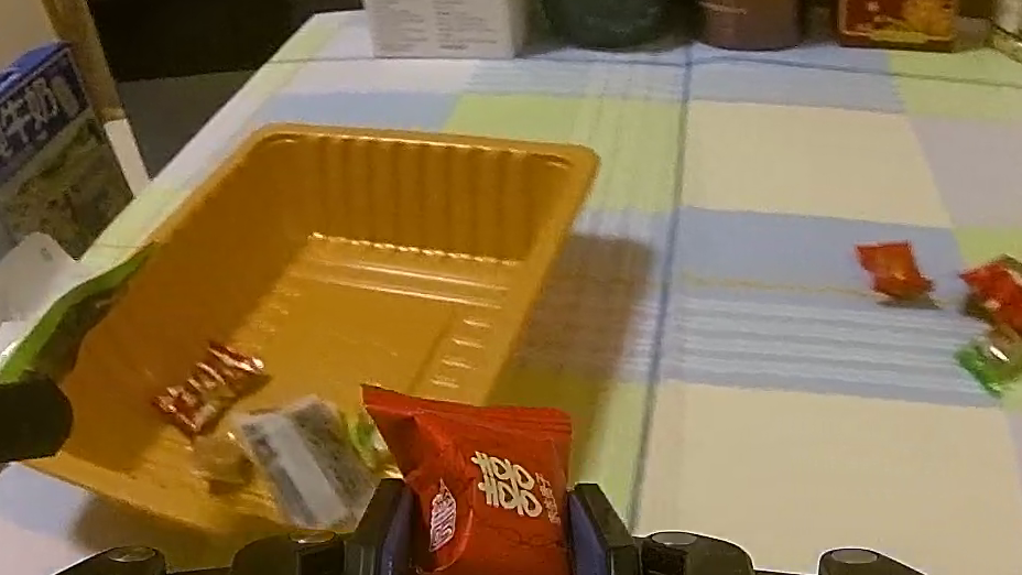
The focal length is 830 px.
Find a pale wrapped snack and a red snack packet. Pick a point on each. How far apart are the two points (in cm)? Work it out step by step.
Pale wrapped snack: pixel (300, 451), depth ≈ 34.2 cm
Red snack packet: pixel (491, 513), depth ≈ 12.4 cm
Gap in the image plane ≈ 8.6 cm
Depth gap = 34.2 − 12.4 = 21.8 cm
Total distance = √(gap in the image plane² + depth gap²) = √(8.6² + 21.8²) = 23.4 cm
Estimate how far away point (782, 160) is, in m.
0.520
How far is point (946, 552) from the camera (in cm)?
28.4
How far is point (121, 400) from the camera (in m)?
0.377
